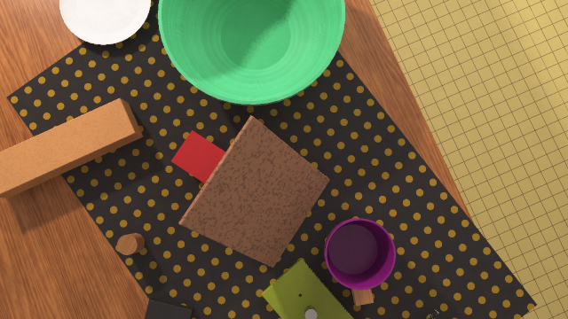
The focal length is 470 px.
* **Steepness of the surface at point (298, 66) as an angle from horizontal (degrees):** 39
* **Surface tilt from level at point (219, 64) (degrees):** 34
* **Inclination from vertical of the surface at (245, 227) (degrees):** 41
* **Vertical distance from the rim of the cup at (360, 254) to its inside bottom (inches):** 2.6
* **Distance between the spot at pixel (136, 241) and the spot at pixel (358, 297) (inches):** 12.2
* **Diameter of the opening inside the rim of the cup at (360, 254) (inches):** 3.4
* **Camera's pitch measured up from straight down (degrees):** 5
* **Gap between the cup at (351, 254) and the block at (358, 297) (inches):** 0.3
